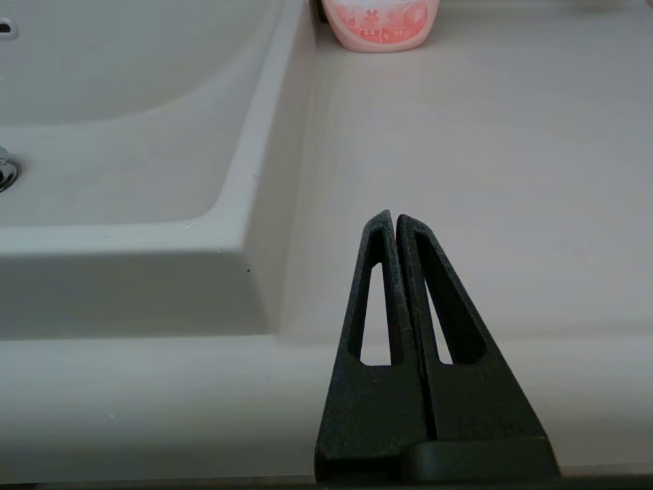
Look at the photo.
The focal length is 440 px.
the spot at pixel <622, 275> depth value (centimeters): 21.2
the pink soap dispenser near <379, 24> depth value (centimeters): 38.1
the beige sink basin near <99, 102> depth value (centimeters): 44.2
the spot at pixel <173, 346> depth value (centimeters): 19.9
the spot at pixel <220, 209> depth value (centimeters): 18.2
